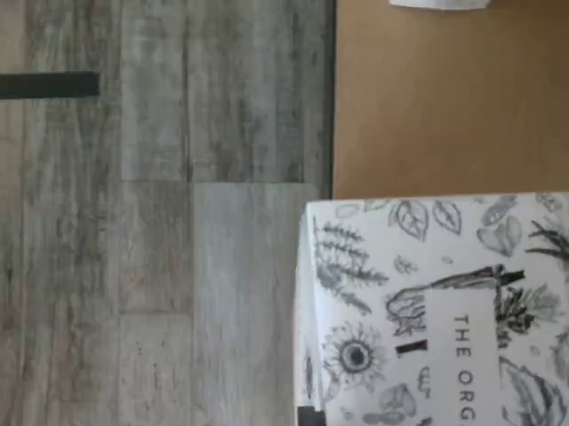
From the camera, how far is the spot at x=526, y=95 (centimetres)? about 32.5 cm
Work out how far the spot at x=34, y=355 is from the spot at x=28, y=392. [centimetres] about 2.8 cm
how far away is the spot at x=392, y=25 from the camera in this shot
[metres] about 0.327 m
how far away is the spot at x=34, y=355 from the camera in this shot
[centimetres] about 39.5 cm
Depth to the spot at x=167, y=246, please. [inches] about 15.6 in
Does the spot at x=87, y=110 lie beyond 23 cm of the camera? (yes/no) yes
